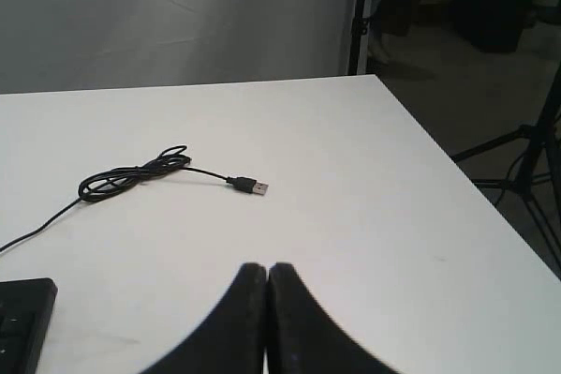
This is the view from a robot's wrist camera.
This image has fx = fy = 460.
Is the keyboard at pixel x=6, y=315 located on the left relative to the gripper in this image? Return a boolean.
True
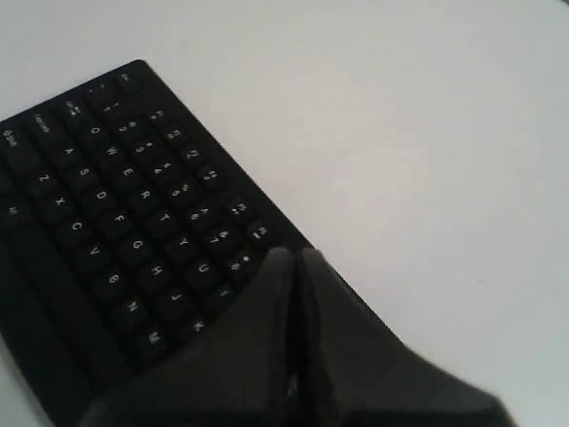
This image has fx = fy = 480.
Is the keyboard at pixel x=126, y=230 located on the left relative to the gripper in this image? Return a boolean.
True
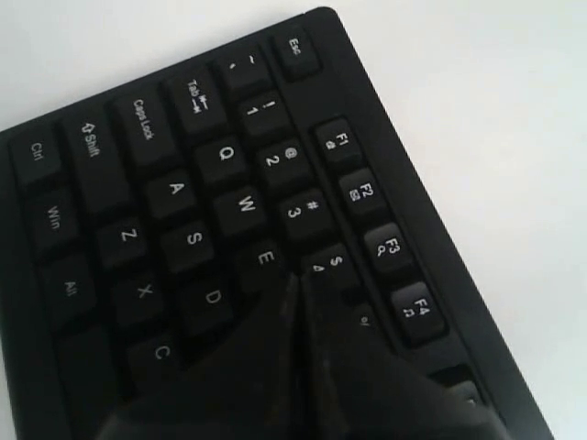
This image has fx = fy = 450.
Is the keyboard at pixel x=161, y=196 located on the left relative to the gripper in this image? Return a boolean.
True
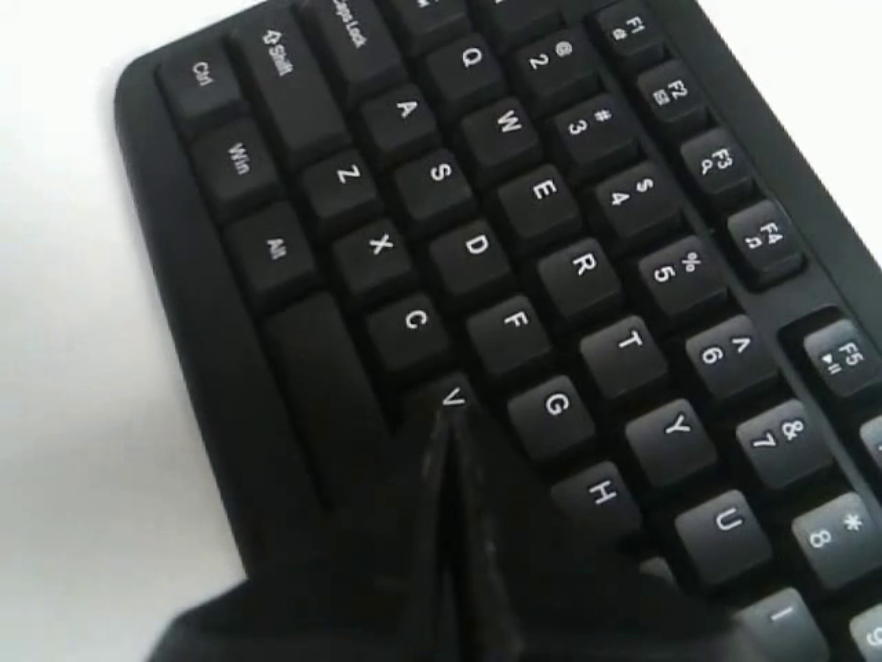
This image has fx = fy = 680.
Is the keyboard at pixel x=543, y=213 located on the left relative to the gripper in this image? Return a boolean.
False
